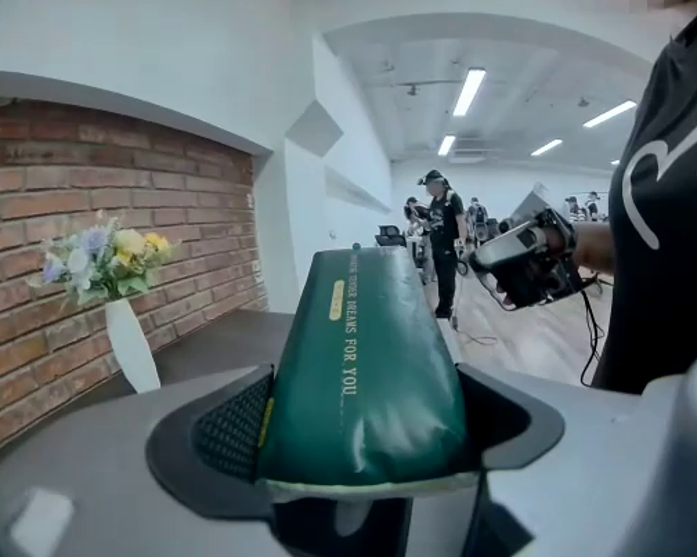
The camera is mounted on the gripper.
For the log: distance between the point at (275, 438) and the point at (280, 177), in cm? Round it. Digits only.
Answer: 94
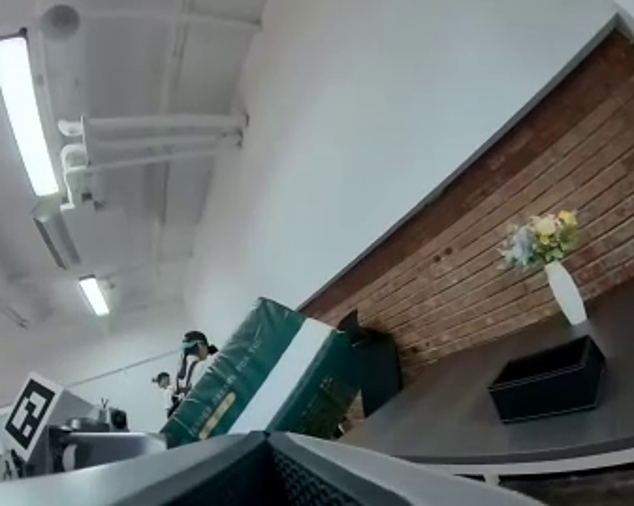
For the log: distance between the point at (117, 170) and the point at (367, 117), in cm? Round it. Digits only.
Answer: 209
